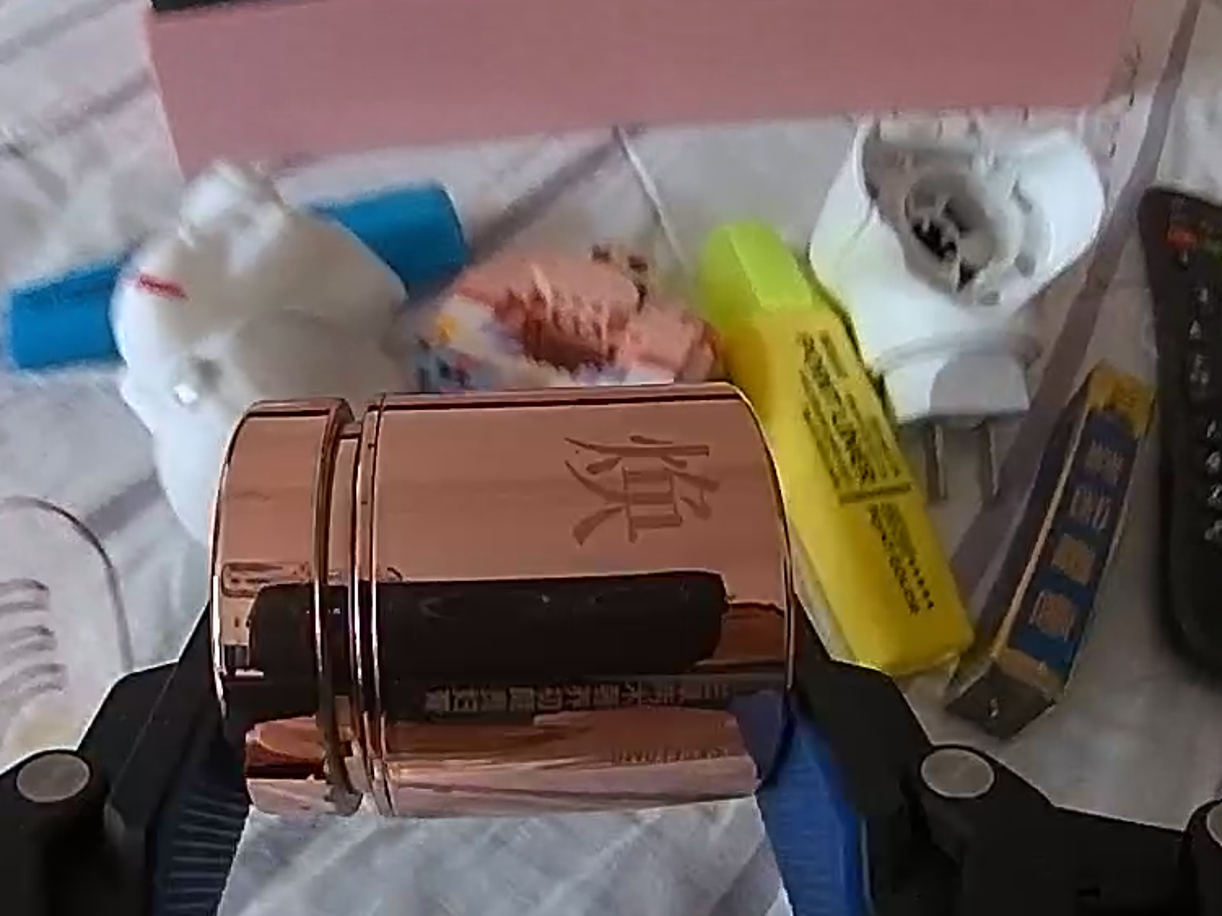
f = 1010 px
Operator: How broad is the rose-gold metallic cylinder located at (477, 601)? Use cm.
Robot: Around 5.1 centimeters
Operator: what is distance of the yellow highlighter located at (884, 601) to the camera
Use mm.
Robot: Around 150 millimeters
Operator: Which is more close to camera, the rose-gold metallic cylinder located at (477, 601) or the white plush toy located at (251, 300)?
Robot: The rose-gold metallic cylinder
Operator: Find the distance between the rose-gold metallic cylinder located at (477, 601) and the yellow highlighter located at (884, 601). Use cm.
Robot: Around 9.5 centimeters
